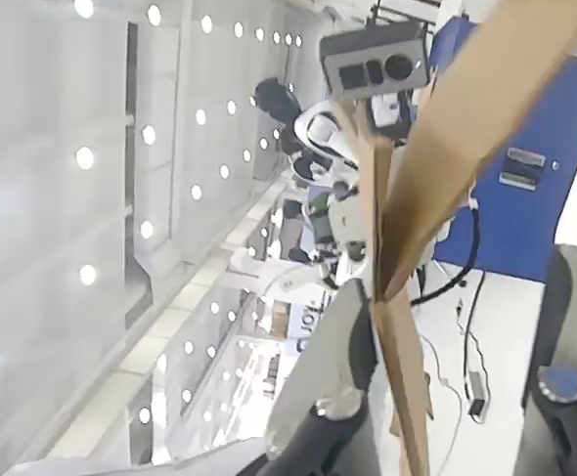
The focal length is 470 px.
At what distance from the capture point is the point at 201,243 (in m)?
6.739

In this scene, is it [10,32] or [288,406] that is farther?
[10,32]

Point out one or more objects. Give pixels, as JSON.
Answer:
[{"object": "cardboard", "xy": [472, 102]}]

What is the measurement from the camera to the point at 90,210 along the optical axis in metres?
5.076

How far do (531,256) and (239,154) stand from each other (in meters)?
6.413

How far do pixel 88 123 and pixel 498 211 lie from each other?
4.564 meters

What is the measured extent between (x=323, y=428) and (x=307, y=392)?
1.2 cm

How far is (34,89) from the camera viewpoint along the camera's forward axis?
14.456 feet

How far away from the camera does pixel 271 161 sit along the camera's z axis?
293.64 inches

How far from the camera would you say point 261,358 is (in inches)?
243.89

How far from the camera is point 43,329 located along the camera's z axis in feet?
15.211

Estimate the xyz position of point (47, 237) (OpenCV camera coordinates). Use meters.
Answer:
(-2.004, 0.000, 4.622)

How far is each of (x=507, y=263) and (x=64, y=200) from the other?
4.400 m

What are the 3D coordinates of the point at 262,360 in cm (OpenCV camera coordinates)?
(-29.1, 155.6, 618.1)

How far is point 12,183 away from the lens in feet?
14.019

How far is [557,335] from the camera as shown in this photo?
8.5 cm

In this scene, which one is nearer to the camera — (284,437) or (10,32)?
(284,437)
